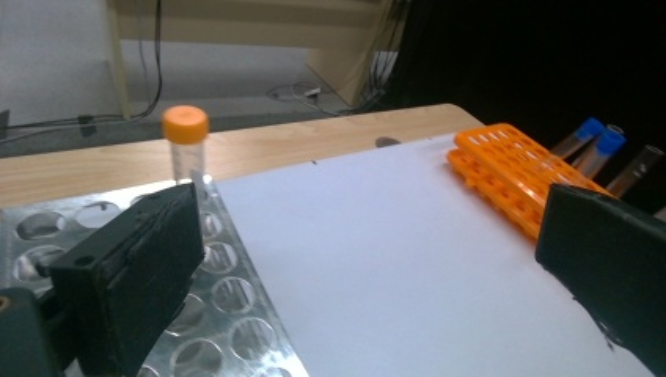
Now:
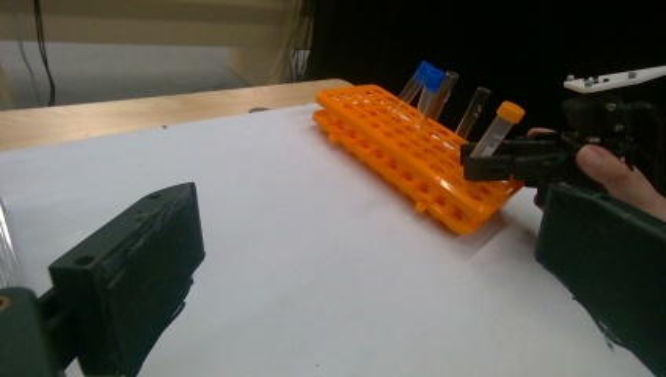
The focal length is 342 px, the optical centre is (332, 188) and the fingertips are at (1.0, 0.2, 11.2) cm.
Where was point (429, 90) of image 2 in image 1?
[603, 154]
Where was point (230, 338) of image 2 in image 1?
out of view
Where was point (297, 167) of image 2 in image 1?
[439, 213]
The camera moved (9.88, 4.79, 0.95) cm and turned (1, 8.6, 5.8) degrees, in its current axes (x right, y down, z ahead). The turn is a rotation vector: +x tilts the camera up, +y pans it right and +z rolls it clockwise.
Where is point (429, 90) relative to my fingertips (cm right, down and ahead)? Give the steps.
Match in image 1: (603, 154)
Lens distortion: small
Corrected for the turn = (603, 154) rotated by (-1, -8.6, -5.8) degrees = (524, 141)
Shift in x = 524 - 429 = 95 px
Pixels from centre = 524 - 332 = 192 px
Depth = (focal length * move right - pixels from centre * move ahead) / shift = (342 * 9.88 - 192 * 0.95) / 95 = (3378.96 - 182.4) / 95 = 3196.56 / 95 = 33.6 cm
Right of the camera = (x - centre x) * depth / focal length = (429 - 332) * 33.6 / 342 = 9.5 cm
Down from the camera = (y - centre y) * depth / focal length = (90 - 188) * 33.6 / 342 = -9.6 cm
From the fingertips = (right, down, depth) - fingertips = (9.5, -9.6, 33.6) - (1.0, 0.2, 11.2) = (8.5, -9.8, 22.4) cm
Would the fingertips close on that exact spot? no
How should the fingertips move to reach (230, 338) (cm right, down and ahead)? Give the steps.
Match in image 1: out of view, so can't triangulate
Depth ≈ 20.8 cm
Right of the camera = (x - centre x) * depth / focal length = (230 - 332) * 20.8 / 342 = -6.2 cm
Down from the camera = (y - centre y) * depth / focal length = (338 - 188) * 20.8 / 342 = 9.1 cm
From the fingertips = (right, down, depth) - fingertips = (-6.2, 9.1, 20.8) - (1.0, 0.2, 11.2) = (-7.2, 8.9, 9.6) cm
Would the fingertips close on that exact spot? no
